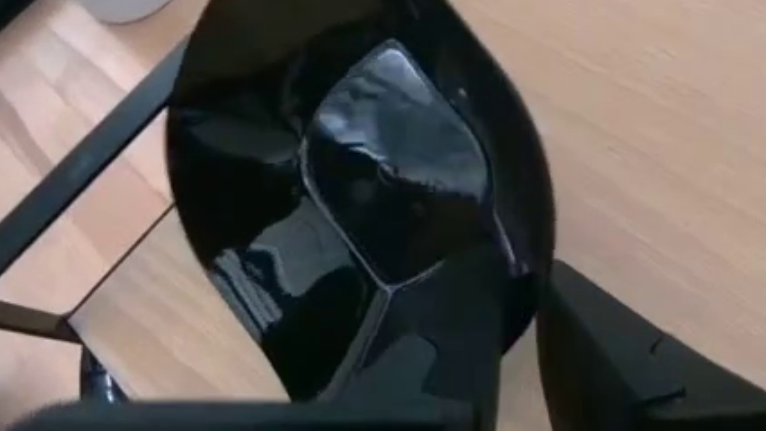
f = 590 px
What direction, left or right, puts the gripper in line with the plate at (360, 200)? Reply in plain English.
The lateral correction needed for the plate is to the left.
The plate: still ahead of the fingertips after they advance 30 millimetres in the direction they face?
no
